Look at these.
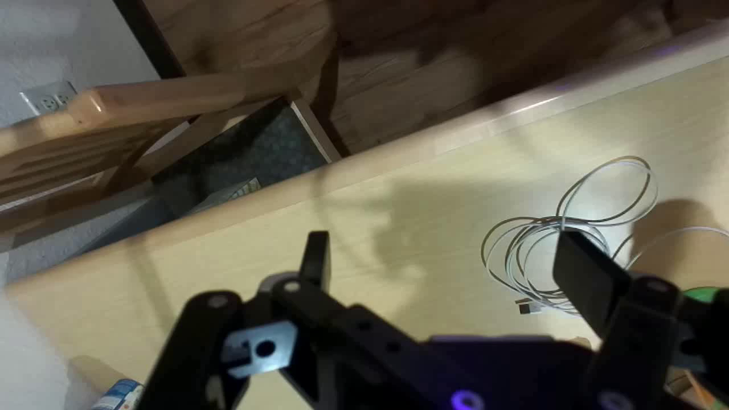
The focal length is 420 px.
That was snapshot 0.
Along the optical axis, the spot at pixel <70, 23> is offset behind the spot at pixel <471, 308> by 0.479m.
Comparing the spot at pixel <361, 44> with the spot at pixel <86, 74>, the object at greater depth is the spot at pixel <361, 44>.
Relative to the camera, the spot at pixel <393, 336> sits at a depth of 0.088m.
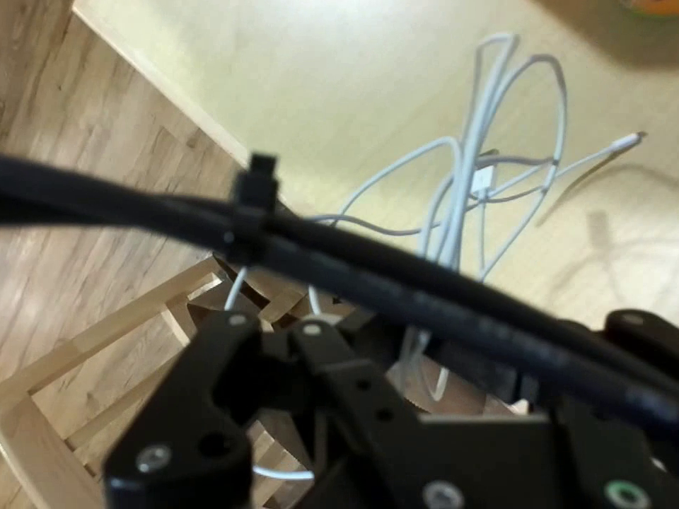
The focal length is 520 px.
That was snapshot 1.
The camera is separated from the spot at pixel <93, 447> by 0.730m.
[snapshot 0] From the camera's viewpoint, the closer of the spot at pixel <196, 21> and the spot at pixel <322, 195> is the spot at pixel <322, 195>.
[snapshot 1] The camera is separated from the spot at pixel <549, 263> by 0.443m.
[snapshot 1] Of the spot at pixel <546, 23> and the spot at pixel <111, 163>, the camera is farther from the spot at pixel <111, 163>.
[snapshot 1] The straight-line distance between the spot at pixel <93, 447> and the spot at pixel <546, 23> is 0.756m.
